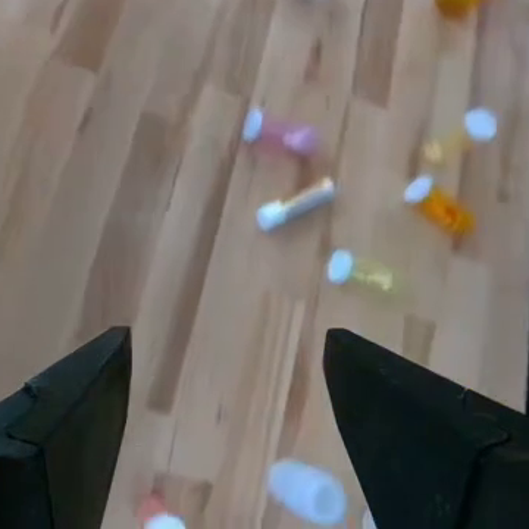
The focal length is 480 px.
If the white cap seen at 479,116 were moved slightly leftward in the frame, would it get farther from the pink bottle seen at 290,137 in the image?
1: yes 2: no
2: no
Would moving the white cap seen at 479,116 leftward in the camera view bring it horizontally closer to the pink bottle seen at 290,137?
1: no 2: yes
2: yes
